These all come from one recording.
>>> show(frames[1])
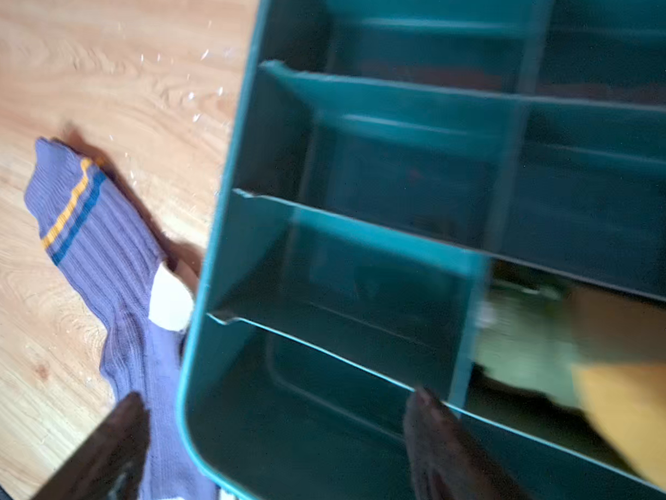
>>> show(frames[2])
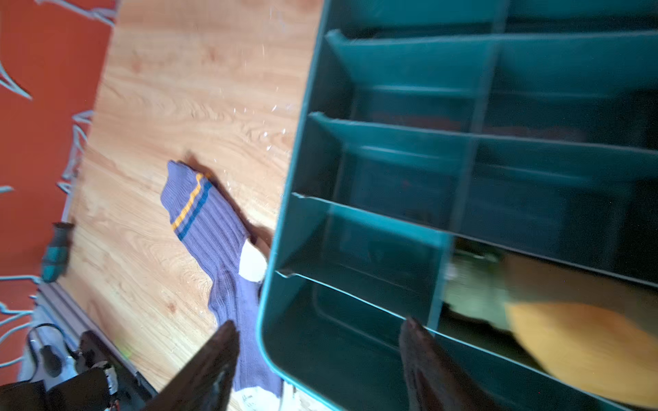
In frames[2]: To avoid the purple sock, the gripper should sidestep right.
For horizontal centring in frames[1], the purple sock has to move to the right.
